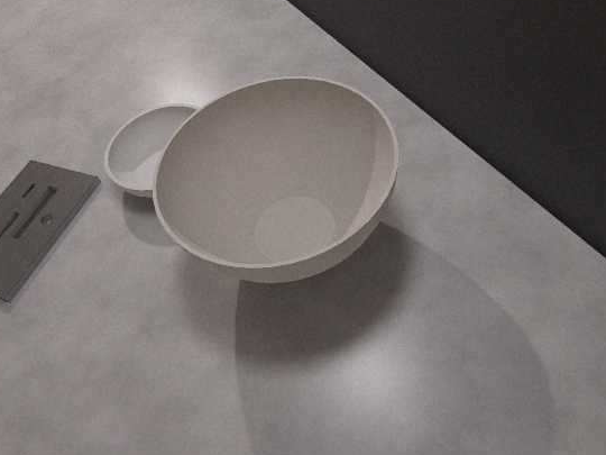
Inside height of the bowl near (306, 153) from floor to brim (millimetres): 118 millimeters
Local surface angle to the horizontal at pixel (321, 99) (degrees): 75 degrees
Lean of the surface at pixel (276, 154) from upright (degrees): 37 degrees
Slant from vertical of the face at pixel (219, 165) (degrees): 31 degrees
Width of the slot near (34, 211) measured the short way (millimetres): 17 millimeters
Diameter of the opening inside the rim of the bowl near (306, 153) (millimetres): 229 millimeters
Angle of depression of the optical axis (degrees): 54 degrees
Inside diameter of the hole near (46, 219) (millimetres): 16 millimeters
